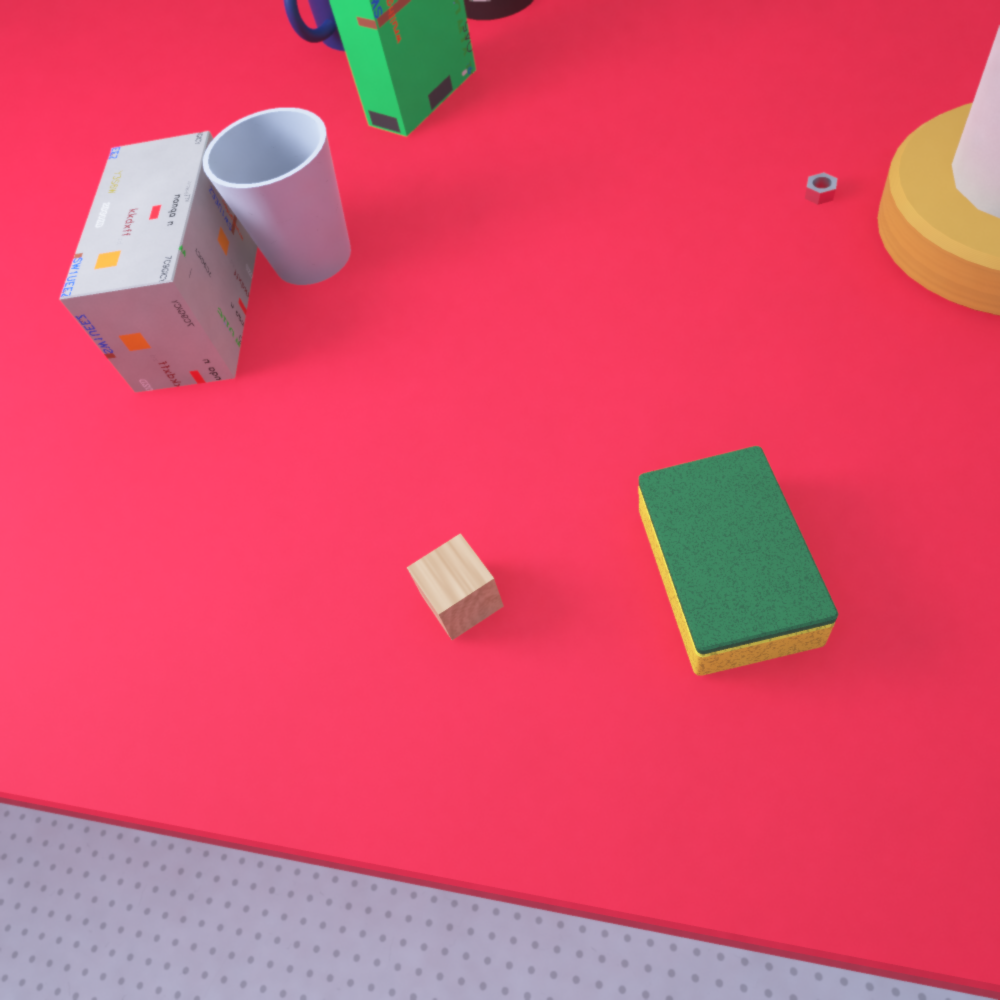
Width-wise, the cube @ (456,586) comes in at 2.9 cm.
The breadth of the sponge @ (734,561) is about 5.9 cm.
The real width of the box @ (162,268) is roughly 10.3 cm.
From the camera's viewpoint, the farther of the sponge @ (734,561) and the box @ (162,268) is the box.
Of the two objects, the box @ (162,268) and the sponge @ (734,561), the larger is the box.
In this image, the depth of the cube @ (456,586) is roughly 35.5 cm.
